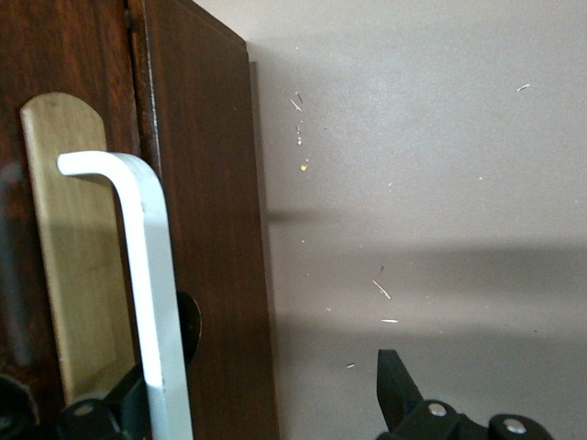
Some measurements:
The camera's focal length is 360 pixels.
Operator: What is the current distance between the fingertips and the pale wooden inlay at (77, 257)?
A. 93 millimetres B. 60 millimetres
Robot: A.
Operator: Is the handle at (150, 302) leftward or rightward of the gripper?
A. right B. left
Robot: B.
